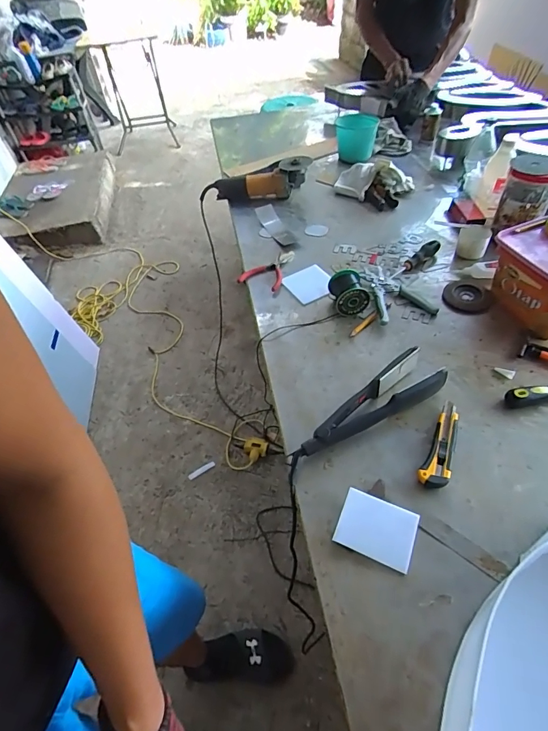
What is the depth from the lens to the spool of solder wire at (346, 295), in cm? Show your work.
Edges: (339, 271), (358, 314)
True size across the view ≈ 10.1 cm
Apparent size = √((358 − 339)² + (314 − 271)²) = 47 px
Focal length ≈ 410 px
Distance from the camera = focal length × true size ÷ apparent size = 410 × 10.1 ÷ 47 = 88.1 cm
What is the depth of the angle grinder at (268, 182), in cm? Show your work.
Edges: (216, 194), (311, 163)
True size across the view ≈ 29.6 cm
Apparent size = √((311 − 216)² + (194 − 163)²) = 100 px
Distance from the camera = focal length × true size ÷ apparent size = 410 × 29.6 ÷ 100 = 121.4 cm
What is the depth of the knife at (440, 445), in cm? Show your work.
Edges: (455, 408), (424, 488)
True size across the view ≈ 13.4 cm
Apparent size = √((455 − 424)² + (488 − 408)²) = 86 px
Distance from the camera = focal length × true size ÷ apparent size = 410 × 13.4 ÷ 86 = 63.9 cm
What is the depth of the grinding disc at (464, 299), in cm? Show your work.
Edges: (442, 292), (491, 304)
True size across the view ≈ 11.0 cm
Apparent size = √((491 − 442)² + (304 − 292)²) = 50 px
Distance from the camera = focal length × true size ÷ apparent size = 410 × 11.0 ÷ 50 = 90.2 cm
